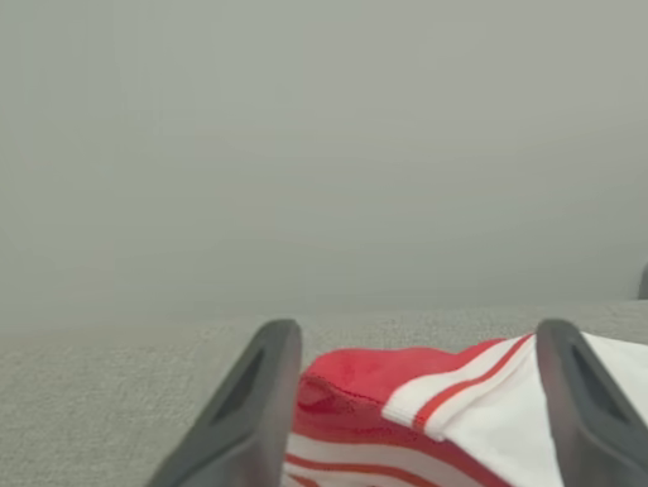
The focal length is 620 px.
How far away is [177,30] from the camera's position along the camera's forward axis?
551mm

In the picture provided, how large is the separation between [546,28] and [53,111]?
1.420 feet

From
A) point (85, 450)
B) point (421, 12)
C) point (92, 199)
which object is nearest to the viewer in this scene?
point (85, 450)

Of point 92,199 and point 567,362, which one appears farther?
point 92,199

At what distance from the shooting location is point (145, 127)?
593mm

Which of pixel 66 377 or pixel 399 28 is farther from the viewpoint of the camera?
pixel 399 28

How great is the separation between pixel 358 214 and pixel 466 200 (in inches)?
4.16

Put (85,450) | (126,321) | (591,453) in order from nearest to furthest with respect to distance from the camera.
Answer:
(591,453)
(85,450)
(126,321)

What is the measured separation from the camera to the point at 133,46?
0.563 m

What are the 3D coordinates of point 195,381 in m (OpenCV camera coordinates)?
(-0.061, 0.067, 0.309)

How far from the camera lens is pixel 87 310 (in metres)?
0.692

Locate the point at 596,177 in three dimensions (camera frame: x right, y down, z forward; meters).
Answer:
(0.258, -0.064, 0.556)

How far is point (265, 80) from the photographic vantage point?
560mm

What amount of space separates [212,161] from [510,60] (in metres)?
0.282

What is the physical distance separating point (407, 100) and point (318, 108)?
7.8 centimetres

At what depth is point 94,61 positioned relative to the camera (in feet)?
1.878

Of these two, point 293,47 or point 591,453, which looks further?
point 293,47

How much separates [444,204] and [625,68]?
201 millimetres

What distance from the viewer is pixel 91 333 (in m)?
0.377

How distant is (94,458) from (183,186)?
37.7 cm

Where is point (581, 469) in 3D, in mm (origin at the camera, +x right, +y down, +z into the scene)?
(34, 30, 75)

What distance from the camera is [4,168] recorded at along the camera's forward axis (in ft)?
2.069

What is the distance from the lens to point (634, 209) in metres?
0.566
